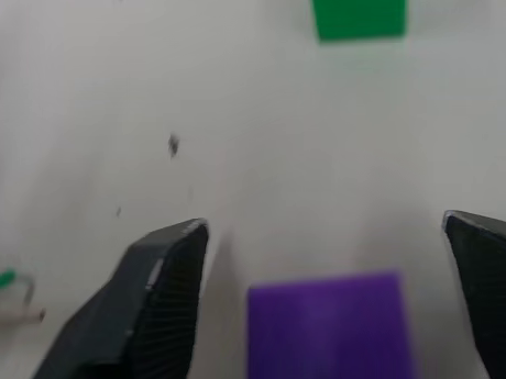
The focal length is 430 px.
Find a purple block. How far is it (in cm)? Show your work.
Location: (332, 360)
Opposite edges: (248, 363), (412, 360)
Size in the image = sqrt((412 - 248)^2 + (363 - 360)^2) = 164 px
Physical size ≈ 3.0 cm
Depth = focal length * physical size / size in the image = 430 * 3.0 / 164 = 7.9 cm
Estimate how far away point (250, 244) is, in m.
0.11
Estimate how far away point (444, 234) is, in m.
0.10
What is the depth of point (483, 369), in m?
0.08
